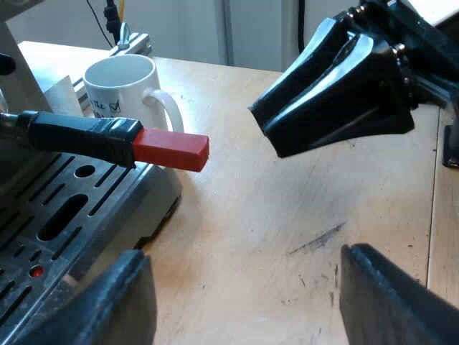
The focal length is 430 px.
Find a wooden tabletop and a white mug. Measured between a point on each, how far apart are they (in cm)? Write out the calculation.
Wooden tabletop: pixel (287, 230), depth ≈ 41.7 cm
White mug: pixel (122, 86), depth ≈ 45.7 cm
Offset across the image ≈ 22.3 cm
Depth offset = 45.7 − 41.7 = 4.0 cm
Distance = √(offset across the image² + depth offset²) = √(22.3² + 4.0²) = 22.7 cm
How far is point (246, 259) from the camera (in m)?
0.394
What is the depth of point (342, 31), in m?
0.253
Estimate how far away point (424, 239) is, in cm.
39.9
